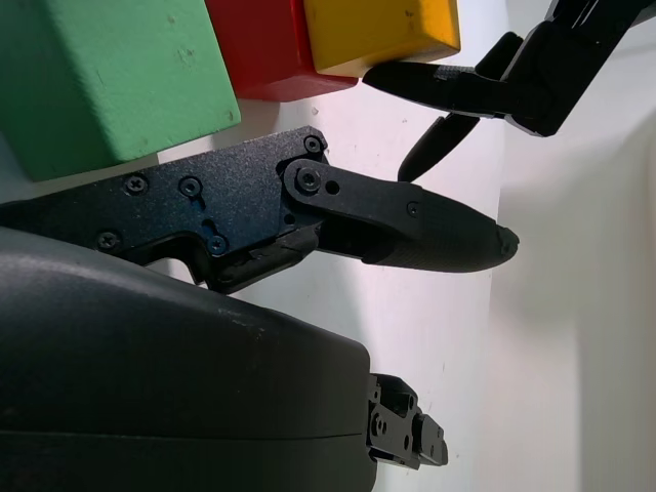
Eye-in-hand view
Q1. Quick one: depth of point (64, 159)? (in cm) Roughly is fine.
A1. 10

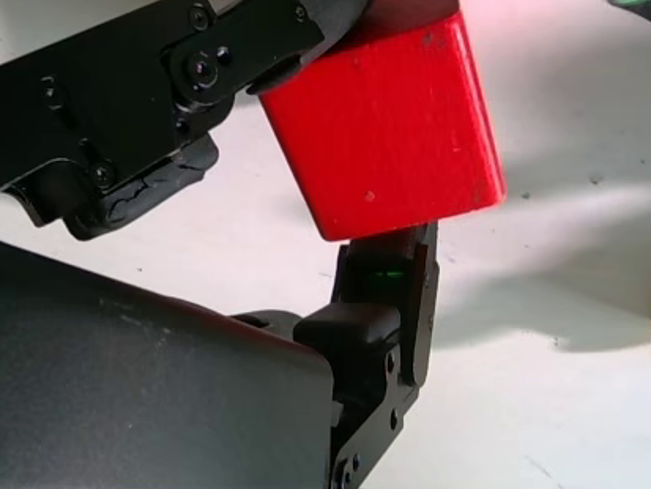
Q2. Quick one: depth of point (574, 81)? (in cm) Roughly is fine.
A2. 20

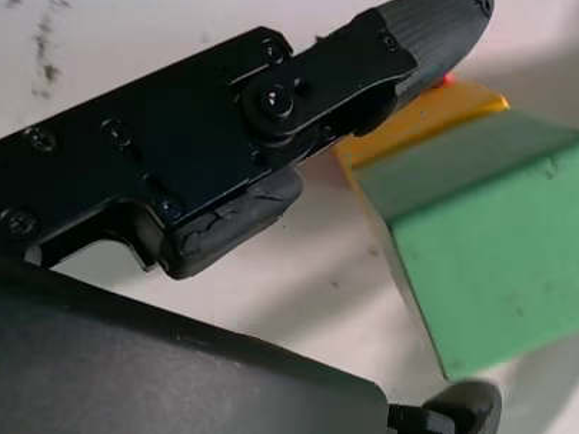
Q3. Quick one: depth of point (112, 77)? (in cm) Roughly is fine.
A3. 24

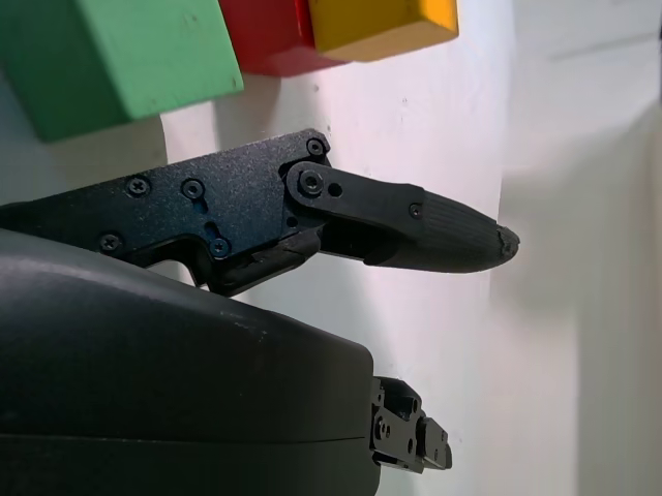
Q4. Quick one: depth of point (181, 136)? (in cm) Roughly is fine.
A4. 17

